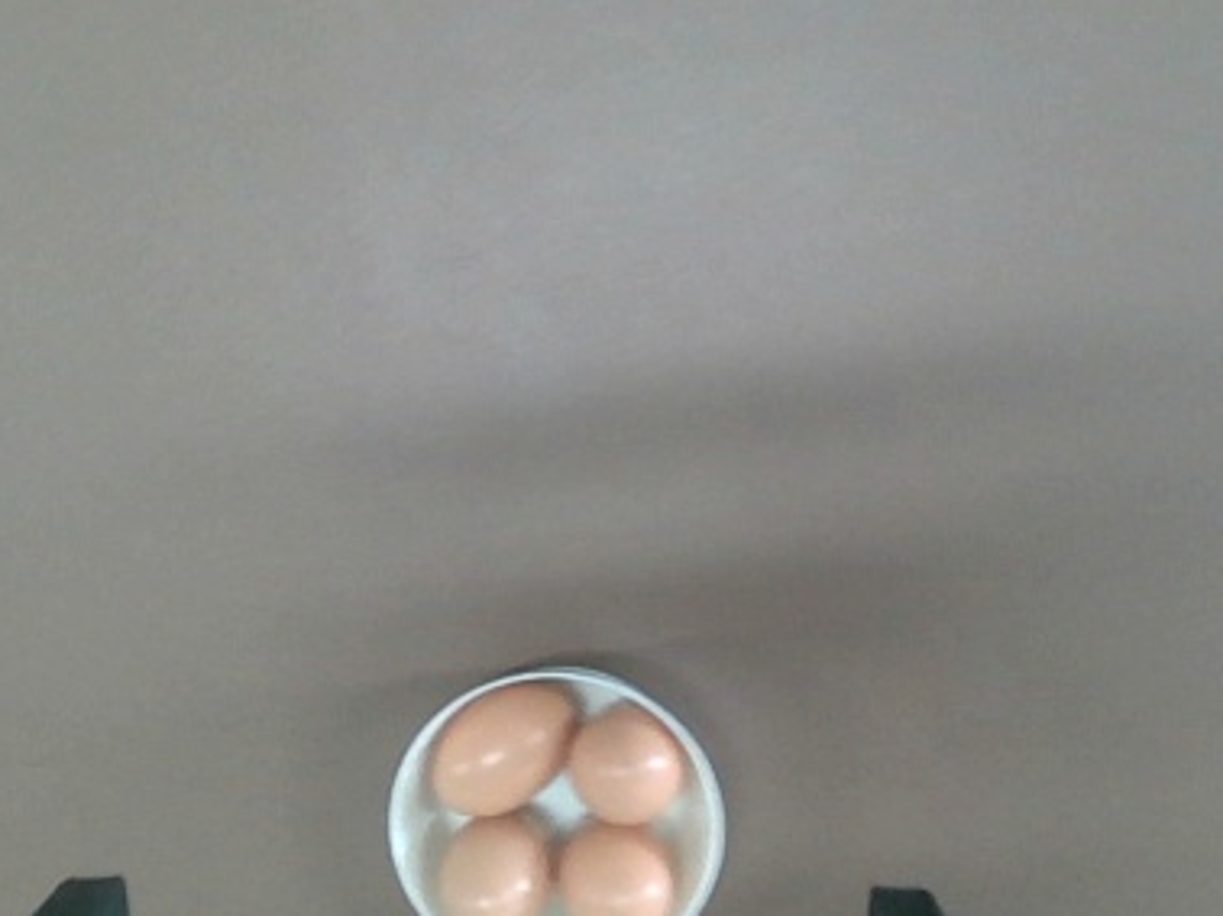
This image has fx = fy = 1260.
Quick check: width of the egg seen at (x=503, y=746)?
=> About 1.6 inches
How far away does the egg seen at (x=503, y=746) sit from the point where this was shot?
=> About 17.9 inches
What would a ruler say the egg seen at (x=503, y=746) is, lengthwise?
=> About 2.3 inches
